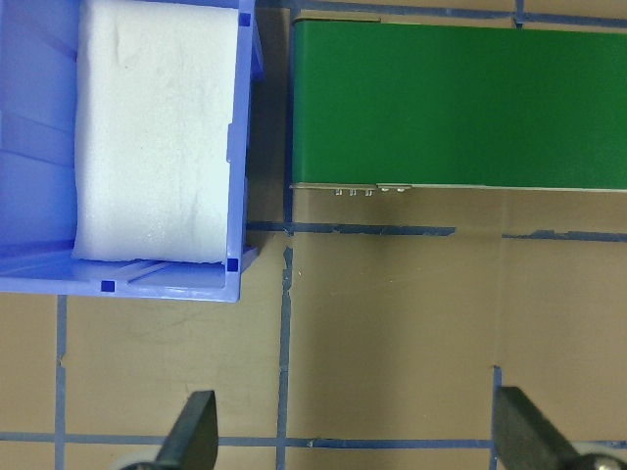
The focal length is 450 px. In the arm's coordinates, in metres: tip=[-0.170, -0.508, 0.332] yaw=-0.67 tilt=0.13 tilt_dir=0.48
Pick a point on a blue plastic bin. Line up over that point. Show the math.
Blue plastic bin: pixel (40, 28)
Spot straight below the gripper: (314, 292)
Offset right in the picture ≈ -0.234 m
Offset up in the picture ≈ 0.245 m
Picture right, in the arm's axes = (cos(yaw), sin(yaw)) = (cos(-0.67), sin(-0.67)) = (0.784, -0.621)
Picture up, in the arm's axes = (-sin(yaw), cos(yaw)) = (0.621, 0.784)
Move = offset right × picture right + offset up × picture up = -0.234 × (0.784, -0.621) + 0.245 × (0.621, 0.784) = (-0.031, 0.337) m
New position = tip + move = (-0.170, -0.508) + (-0.031, 0.337) = (-0.201, -0.171) m
Length of the move = √((-0.031)² + 0.337²) = 0.338 m
Lined up before moving (within 0.02 m)? 0.338 ≥ 0.02, so no
